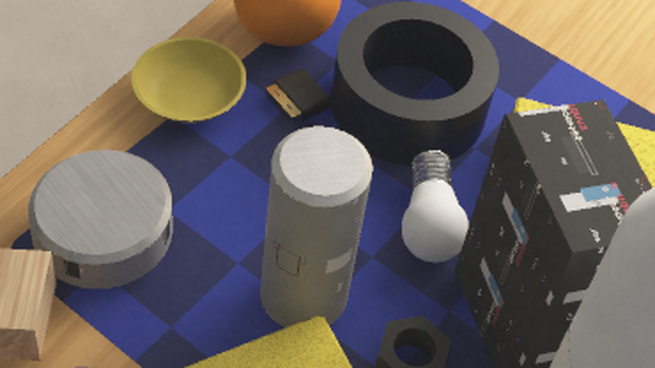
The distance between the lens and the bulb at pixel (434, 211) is seventy centimetres.
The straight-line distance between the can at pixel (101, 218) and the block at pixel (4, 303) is eight centimetres.
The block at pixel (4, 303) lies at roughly sixty-four centimetres from the camera.
